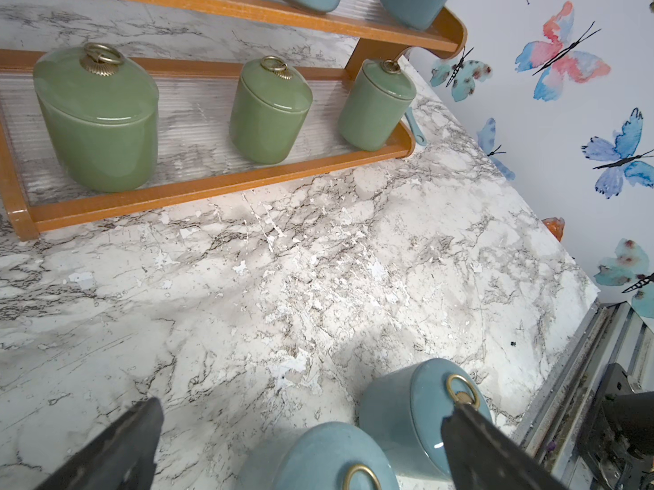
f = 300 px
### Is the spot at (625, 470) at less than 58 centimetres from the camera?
yes

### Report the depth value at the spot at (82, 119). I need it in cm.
About 17.8 centimetres.

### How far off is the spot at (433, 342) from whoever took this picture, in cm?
Approximately 35.4 centimetres.

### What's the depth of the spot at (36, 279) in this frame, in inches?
About 7.8 inches.

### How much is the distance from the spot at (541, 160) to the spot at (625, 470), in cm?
Straight line: 52.2 centimetres.

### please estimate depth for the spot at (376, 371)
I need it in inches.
Its depth is about 11.8 inches.

